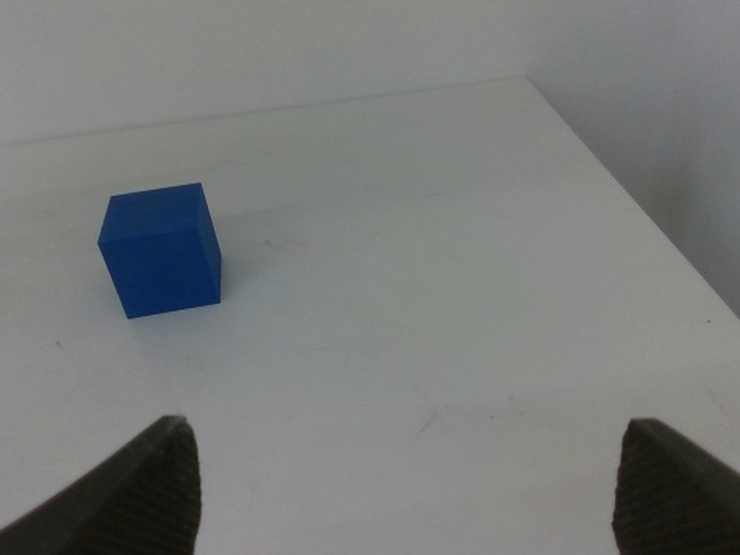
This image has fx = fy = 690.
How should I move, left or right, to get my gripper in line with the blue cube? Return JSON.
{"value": "left"}
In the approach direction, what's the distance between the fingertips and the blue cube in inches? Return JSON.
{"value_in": 9.6}
